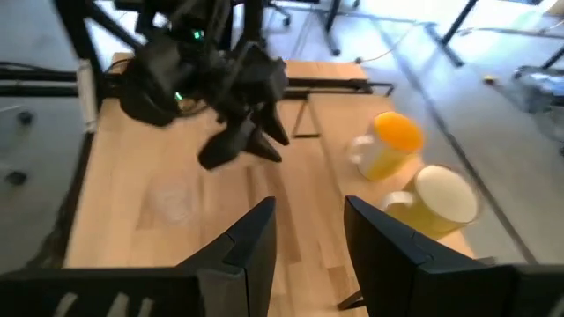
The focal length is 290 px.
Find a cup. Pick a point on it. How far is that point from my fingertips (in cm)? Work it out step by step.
Where the fingertips would meet: pixel (314, 207), depth ≈ 10.9 cm
Cup: pixel (382, 149), depth ≈ 44.0 cm
Forward = object depth - fingertip depth = 44.0 - 10.9 = 33.1 cm
Right of the fingertips ≈ 13.7 cm
Down from the fingertips ≈ -3.4 cm
Total distance = sqrt(forward^2 + right^2 + down^2) = sqrt(33.1^2 + 13.7^2 + (-3.4)^2) = 36.0 cm
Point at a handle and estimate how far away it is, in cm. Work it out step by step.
Pixel: (398, 197)
Edge pixels: (381, 202), (412, 197)
Size in the image = sqrt((412 - 381)^2 + (202 - 197)^2) = 31 px
Real size ≈ 4.1 cm
Depth = focal length * real size / size in the image = 290 * 4.1 / 31 = 38.4 cm
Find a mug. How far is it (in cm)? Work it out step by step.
Pixel: (437, 197)
Edge pixels: (412, 179), (452, 231)
Size in the image = sqrt((452 - 412)^2 + (231 - 179)^2) = 66 px
Real size ≈ 8.0 cm
Depth = focal length * real size / size in the image = 290 * 8.0 / 66 = 35.2 cm
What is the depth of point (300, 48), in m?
2.640
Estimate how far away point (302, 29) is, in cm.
284.6
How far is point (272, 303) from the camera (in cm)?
49.4
